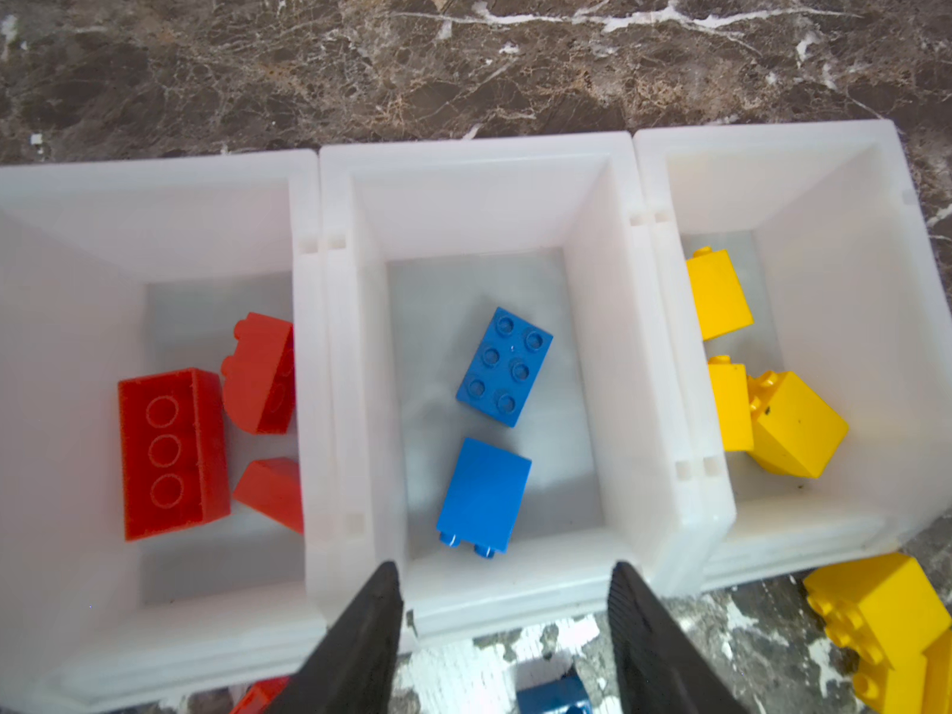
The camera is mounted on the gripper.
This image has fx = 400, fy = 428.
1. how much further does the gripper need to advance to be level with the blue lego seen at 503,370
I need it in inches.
4.3in
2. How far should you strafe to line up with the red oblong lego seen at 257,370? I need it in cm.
10.4cm left
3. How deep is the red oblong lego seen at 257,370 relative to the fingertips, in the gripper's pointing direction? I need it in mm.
93mm
